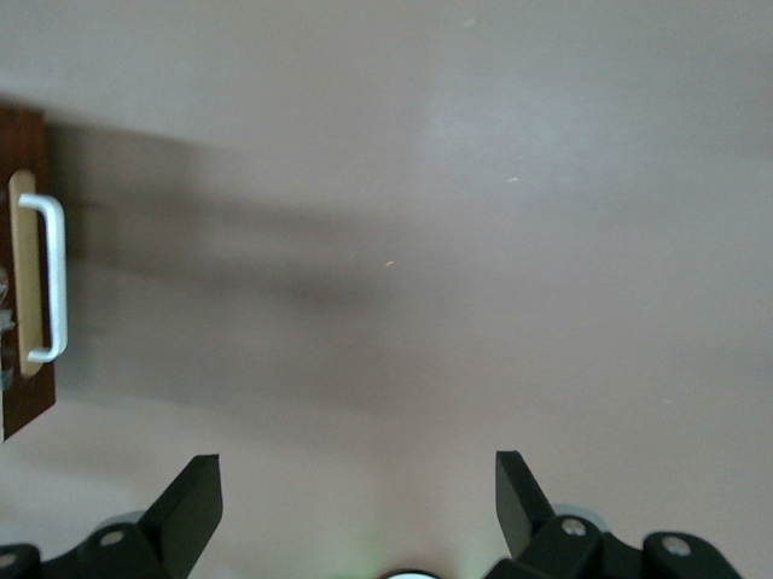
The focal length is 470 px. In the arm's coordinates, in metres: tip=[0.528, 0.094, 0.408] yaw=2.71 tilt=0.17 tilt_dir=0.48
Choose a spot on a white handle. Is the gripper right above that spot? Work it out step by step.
White handle: pixel (44, 204)
Spot straight below the gripper: (412, 256)
Gap right in the picture ≈ -0.336 m
Gap up in the picture ≈ 0.075 m
Picture right, in the arm's axes = (cos(yaw), sin(yaw)) = (cos(2.71), sin(2.71)) = (-0.908, 0.418)
Picture up, in the arm's axes = (-sin(yaw), cos(yaw)) = (-0.418, -0.908)
Move = gap right × picture right + gap up × picture up = -0.336 × (-0.908, 0.418) + 0.075 × (-0.418, -0.908) = (0.274, -0.209) m
Goal = tip + move = (0.528, 0.094) + (0.274, -0.209) = (0.802, -0.115) m
Distance to move = √(0.274² + (-0.209)²) = 0.345 m
Lined up (within 0.02 m)? 0.345 ≥ 0.02, so no
